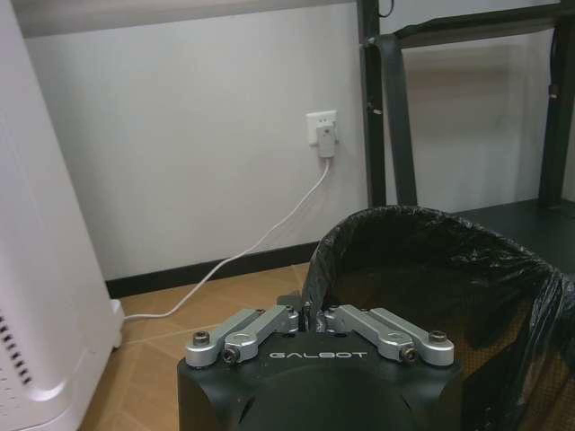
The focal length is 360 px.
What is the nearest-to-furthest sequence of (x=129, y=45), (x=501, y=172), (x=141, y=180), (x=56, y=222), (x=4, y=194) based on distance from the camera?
(x=4, y=194) → (x=56, y=222) → (x=129, y=45) → (x=141, y=180) → (x=501, y=172)

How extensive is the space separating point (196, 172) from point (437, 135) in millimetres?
715

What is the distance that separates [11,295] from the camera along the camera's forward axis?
45.5 cm

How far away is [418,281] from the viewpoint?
28.7 cm

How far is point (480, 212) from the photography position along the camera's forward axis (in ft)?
3.535

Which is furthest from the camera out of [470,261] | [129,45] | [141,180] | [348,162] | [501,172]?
[501,172]

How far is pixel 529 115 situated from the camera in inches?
42.44

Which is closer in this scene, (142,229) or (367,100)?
(367,100)

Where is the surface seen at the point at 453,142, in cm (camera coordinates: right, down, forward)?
(49.7, -24.6, 106.5)

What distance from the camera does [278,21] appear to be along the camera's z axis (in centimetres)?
87.6

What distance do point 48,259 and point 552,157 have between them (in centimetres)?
121.8

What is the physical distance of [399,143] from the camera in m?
0.742

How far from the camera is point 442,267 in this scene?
283 millimetres

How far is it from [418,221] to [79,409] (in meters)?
0.593

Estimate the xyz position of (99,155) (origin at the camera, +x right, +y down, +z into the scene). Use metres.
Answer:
(-0.492, -0.175, 0.906)

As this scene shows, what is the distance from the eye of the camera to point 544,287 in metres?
0.255

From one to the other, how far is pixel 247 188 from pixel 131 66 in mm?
417

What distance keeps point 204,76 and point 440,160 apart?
72.7 centimetres

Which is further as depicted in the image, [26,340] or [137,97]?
[137,97]

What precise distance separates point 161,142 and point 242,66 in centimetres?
28.7

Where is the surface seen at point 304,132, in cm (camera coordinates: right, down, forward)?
(4.1, -25.2, 97.8)

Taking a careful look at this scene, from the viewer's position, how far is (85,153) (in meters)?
0.898

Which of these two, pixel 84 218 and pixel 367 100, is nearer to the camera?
pixel 367 100
